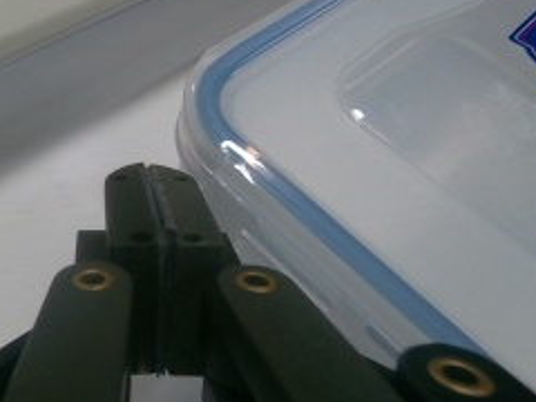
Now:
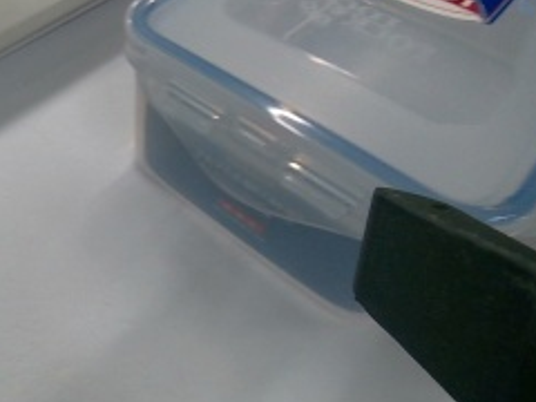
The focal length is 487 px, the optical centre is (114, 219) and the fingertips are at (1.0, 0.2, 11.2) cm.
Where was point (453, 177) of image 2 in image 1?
out of view
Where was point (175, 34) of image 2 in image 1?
[262, 133]
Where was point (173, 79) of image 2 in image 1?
[258, 223]
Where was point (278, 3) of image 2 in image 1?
[426, 100]
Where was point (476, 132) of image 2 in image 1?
out of view
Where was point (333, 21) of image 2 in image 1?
[519, 152]
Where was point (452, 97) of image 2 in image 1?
out of view
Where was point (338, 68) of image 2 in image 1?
[518, 243]
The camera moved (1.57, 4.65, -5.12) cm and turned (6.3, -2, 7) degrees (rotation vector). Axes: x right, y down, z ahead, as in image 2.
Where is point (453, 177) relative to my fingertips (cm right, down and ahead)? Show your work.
In image 1: out of view, so can't triangulate
Estimated depth ≈ 11.6 cm
Right of the camera = (x − centre x) × depth ÷ focal length = (453 − 114) × 11.6 ÷ 487 = 8.1 cm
Down from the camera = (y − centre y) × depth ÷ focal length = (177 − 219) × 11.6 ÷ 487 = -1.0 cm
From the fingertips = (right, down, depth) − fingertips = (8.1, -1.0, 11.6) − (1.0, 0.2, 11.2) = (7.1, -1.2, 0.4) cm
Would closing now pinch that exact spot? no
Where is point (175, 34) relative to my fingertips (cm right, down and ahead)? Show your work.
In image 1: (262, 133)
Lens distortion: small
Without the rotation = (262, 133) rotated by (-6.3, 2, -7) degrees = (270, 168)
Parallax in y = 168 − 34 = 134 px
Pixels from centre = 168 − 219 = -51 px
Depth = (focal length × move down − pixels from centre × move ahead) ÷ parallax = (487 × 4.65 − (-51) × (-5.12)) ÷ 134 = (2264.55 − 261.12) ÷ 134 = 2003.43 ÷ 134 = 15.0 cm
Right of the camera = (x − centre x) × depth ÷ focal length = (175 − 114) × 15.0 ÷ 487 = 1.9 cm
Down from the camera = (y − centre y) × depth ÷ focal length = (34 − 219) × 15.0 ÷ 487 = -5.7 cm
From the fingertips = (right, down, depth) − fingertips = (1.9, -5.7, 15.0) − (1.0, 0.2, 11.2) = (0.9, -5.9, 3.8) cm
Would closing now pinch that exact spot? no
